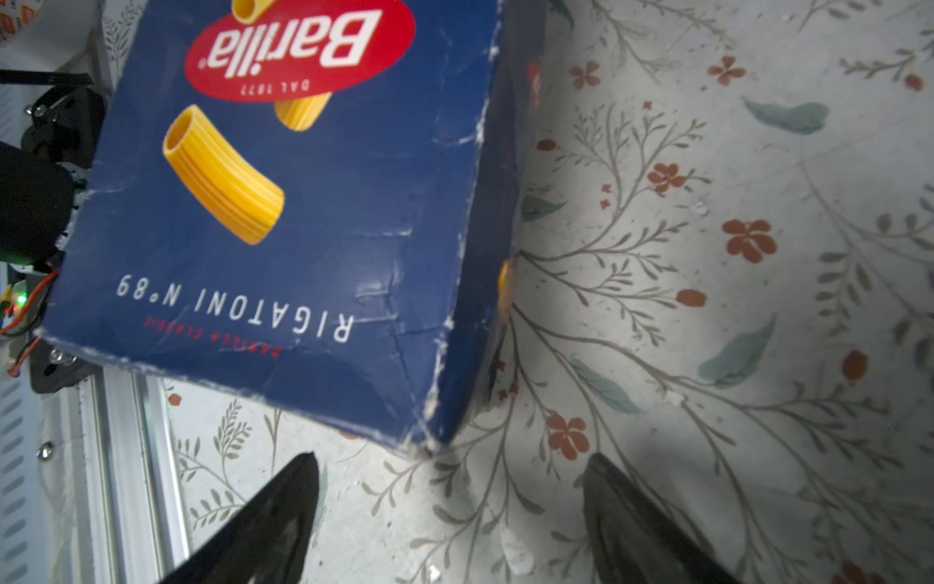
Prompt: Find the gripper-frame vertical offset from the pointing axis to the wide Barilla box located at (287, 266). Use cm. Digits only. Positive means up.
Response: 5.3

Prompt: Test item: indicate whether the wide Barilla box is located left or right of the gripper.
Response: left

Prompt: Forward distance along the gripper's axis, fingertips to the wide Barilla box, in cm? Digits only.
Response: 1.8

